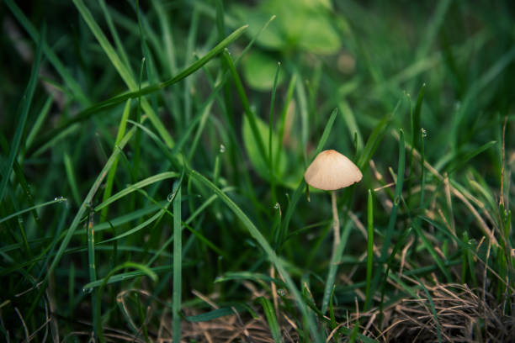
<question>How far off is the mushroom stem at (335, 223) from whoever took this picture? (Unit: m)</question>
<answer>The camera is 0.186 m from the mushroom stem at (335, 223).</answer>
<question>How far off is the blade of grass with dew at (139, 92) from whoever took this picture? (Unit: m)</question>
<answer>The camera is 0.179 m from the blade of grass with dew at (139, 92).</answer>
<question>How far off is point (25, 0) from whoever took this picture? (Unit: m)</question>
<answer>The camera is 0.252 m from point (25, 0).</answer>
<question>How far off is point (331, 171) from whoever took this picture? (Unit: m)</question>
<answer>The camera is 0.171 m from point (331, 171).</answer>
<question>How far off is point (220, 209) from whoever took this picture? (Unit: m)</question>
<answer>The camera is 0.206 m from point (220, 209).</answer>
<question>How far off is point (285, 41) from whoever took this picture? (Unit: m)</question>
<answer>The camera is 0.262 m from point (285, 41).</answer>
